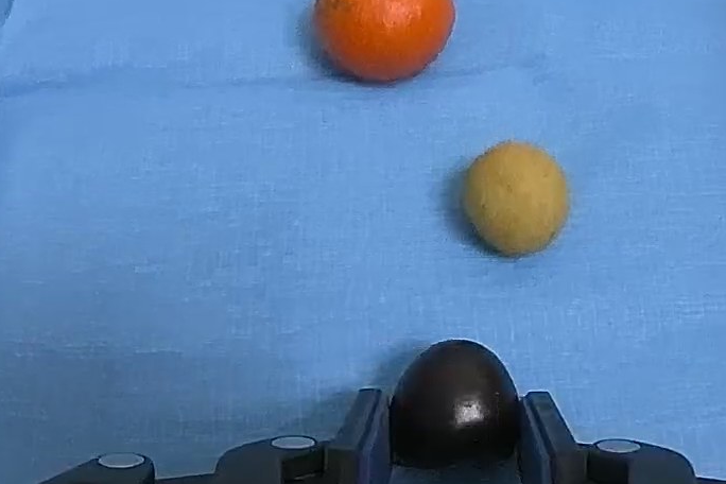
Judged by actual dimensions rather than image size, the smaller of the orange fruit at pixel (383,5) and the small yellow fruit at pixel (513,187) is the small yellow fruit.
Pushing the dark purple-black fruit at pixel (454,402) to the orange fruit at pixel (383,5) moves it, in depth from the camera, farther
the way the small yellow fruit at pixel (513,187) has to move sideways to be horizontally centred in the shot: left.
